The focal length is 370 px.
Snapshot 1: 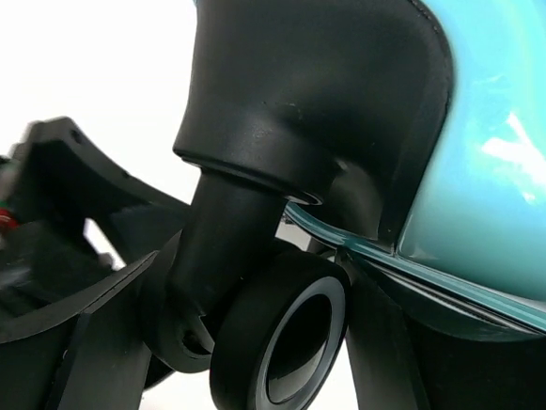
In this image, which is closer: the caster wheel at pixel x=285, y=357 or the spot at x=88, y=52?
the caster wheel at pixel x=285, y=357
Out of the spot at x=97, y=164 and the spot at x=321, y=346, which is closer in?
the spot at x=321, y=346
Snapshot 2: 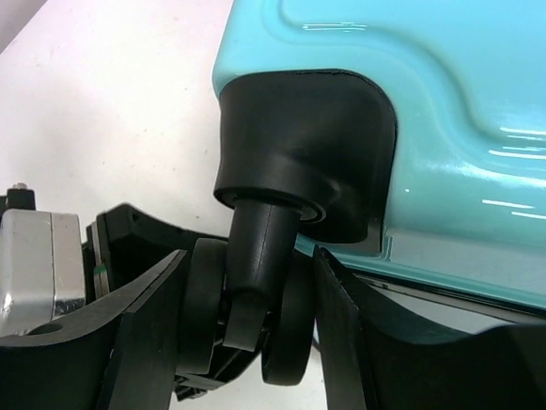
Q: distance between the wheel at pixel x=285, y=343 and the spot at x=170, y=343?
4.0 cm
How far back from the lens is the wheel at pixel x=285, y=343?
13.1 cm
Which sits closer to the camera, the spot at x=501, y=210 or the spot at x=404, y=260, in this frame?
the spot at x=501, y=210
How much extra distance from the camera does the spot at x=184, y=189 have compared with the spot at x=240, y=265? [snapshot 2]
26.5 cm
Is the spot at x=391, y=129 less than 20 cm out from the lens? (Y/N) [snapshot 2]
Y
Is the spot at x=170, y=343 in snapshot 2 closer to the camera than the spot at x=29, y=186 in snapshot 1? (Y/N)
Y
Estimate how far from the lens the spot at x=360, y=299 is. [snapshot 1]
11.5 cm
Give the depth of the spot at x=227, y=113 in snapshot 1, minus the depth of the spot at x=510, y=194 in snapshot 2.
-2.2 cm
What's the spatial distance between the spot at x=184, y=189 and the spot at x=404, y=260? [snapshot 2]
28.1 cm
